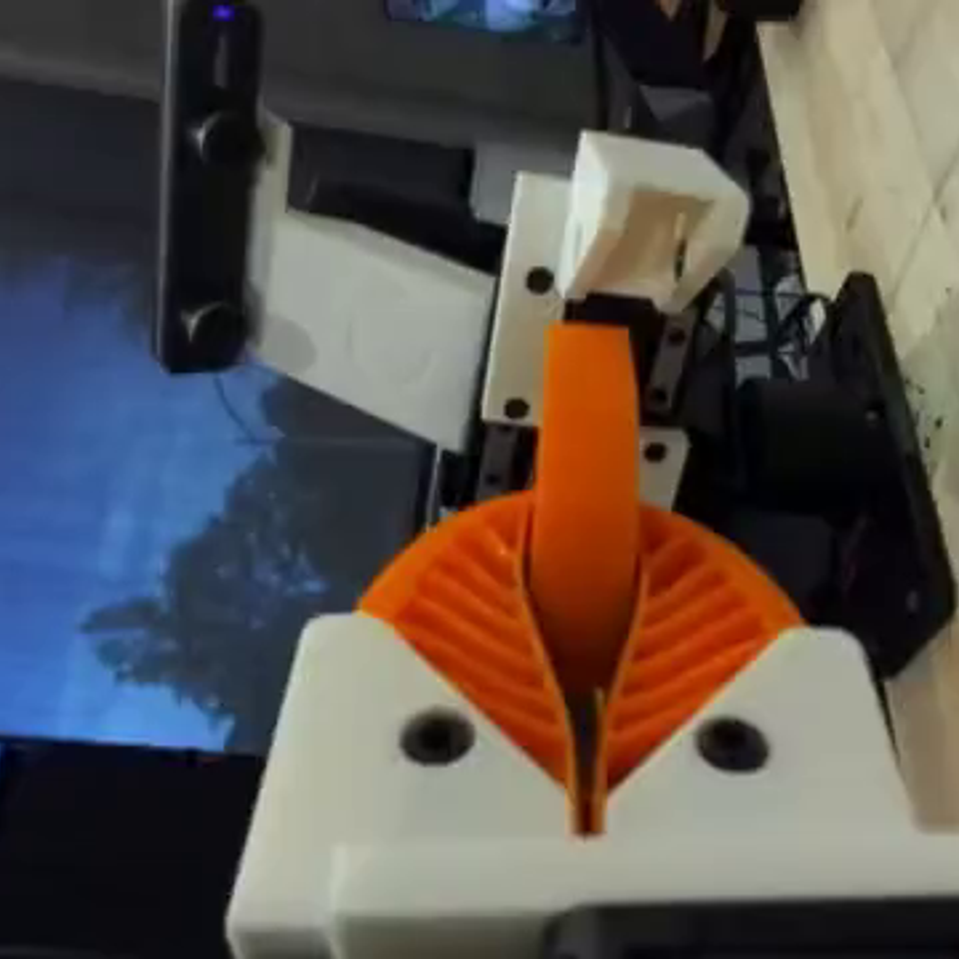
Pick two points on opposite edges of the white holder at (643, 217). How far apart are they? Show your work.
Real size ~ 3.9 cm
Opposite edges: (644, 298), (667, 145)
Apparent size = sqrt((667 - 644)**2 + (298 - 145)**2) = 155 px
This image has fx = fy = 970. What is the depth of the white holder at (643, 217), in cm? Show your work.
Depth = focal length * real size / apparent size = 970 * 3.9 / 155 = 24.4 cm
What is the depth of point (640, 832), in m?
0.123
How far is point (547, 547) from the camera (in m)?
0.173
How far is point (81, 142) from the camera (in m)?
2.744
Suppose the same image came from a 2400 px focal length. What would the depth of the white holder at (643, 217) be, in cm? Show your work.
Depth = focal length * real size / apparent size = 2400 * 3.9 / 155 = 60.4 cm
